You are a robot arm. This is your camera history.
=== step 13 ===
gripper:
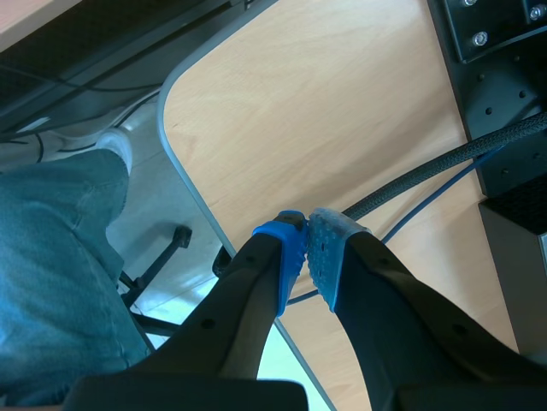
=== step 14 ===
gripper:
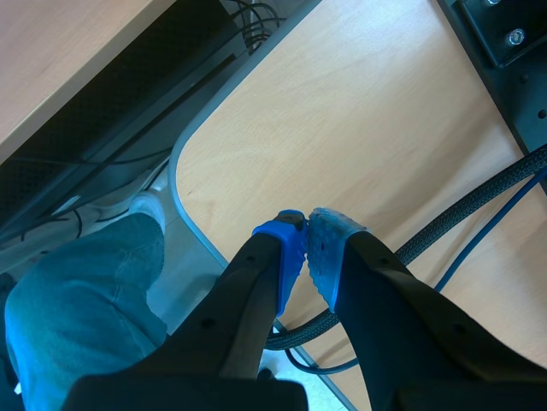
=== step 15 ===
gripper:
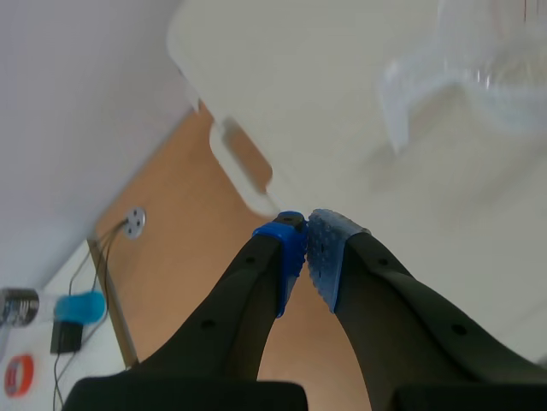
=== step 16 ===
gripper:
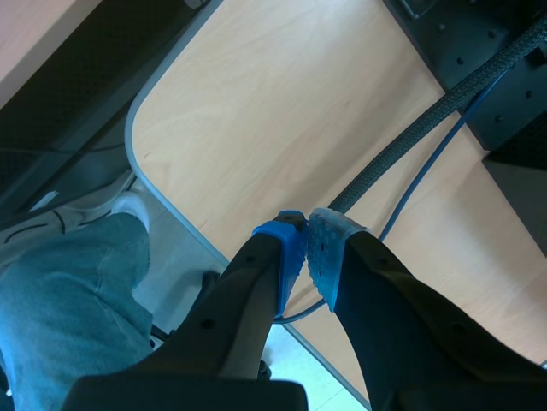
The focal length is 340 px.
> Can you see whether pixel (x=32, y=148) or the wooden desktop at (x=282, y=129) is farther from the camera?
pixel (x=32, y=148)
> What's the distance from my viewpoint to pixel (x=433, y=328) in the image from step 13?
7cm
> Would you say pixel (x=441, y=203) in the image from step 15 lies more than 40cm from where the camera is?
no
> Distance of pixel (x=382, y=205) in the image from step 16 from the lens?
30cm
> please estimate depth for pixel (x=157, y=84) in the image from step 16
26cm
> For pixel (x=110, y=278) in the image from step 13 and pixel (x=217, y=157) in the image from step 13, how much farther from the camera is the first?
36cm
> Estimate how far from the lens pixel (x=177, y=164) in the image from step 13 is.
29cm
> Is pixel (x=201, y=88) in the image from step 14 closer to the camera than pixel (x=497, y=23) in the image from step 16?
no
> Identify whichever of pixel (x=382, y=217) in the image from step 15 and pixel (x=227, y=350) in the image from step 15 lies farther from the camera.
pixel (x=382, y=217) in the image from step 15
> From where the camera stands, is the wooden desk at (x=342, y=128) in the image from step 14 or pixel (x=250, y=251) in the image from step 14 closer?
pixel (x=250, y=251) in the image from step 14
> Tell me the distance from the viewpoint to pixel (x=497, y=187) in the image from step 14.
23cm
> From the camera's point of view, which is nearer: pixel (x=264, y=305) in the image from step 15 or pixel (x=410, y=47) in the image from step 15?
pixel (x=264, y=305) in the image from step 15
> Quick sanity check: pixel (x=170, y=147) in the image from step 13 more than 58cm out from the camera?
no
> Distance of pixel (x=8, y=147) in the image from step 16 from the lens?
41cm
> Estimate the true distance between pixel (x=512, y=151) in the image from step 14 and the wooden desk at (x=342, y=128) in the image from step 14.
13cm
